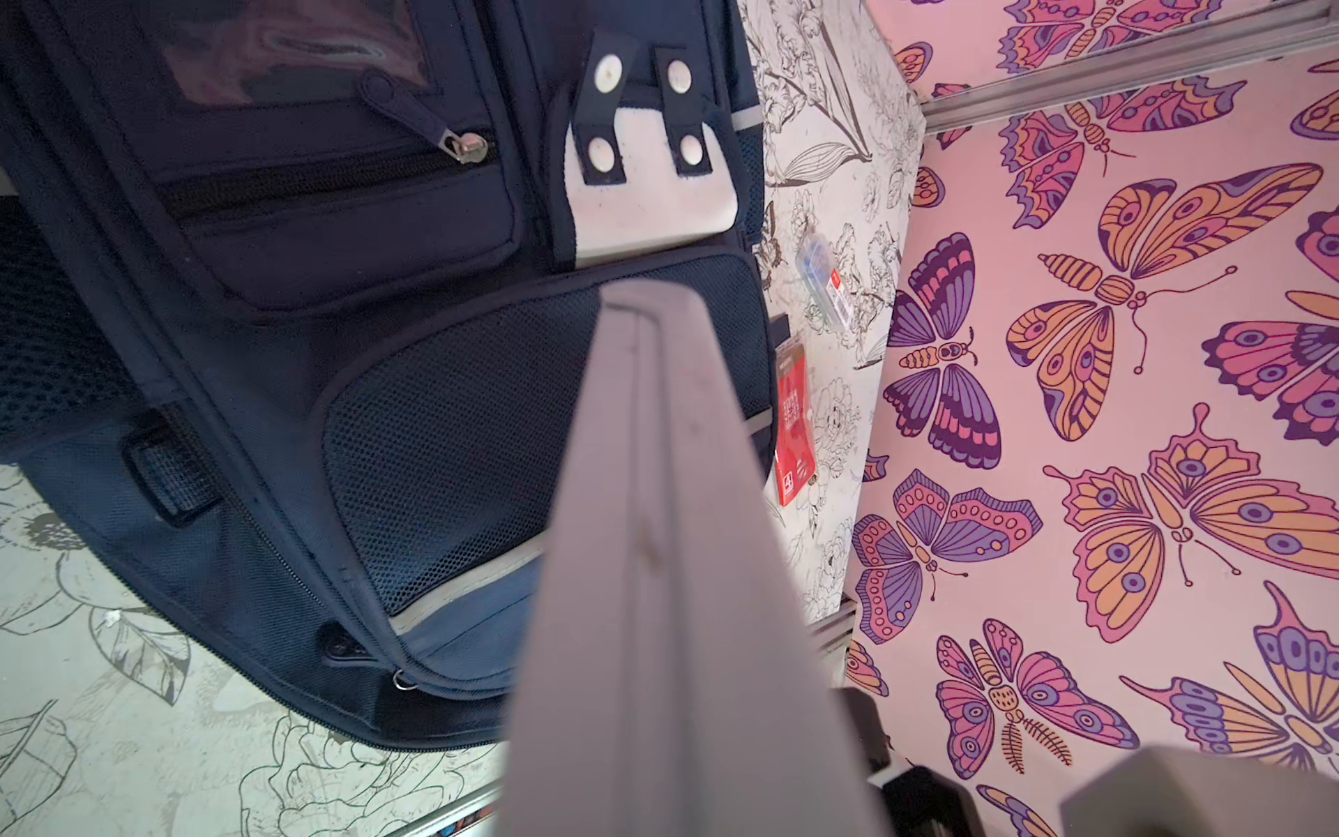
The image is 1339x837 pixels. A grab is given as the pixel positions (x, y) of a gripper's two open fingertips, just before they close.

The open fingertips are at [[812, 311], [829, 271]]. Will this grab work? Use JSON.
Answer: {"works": true}

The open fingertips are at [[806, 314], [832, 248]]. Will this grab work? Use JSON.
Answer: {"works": true}

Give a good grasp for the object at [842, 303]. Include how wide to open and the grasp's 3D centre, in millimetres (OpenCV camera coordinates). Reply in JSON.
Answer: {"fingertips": [[801, 306], [829, 241]], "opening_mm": 88, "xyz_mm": [193, -143, 525]}

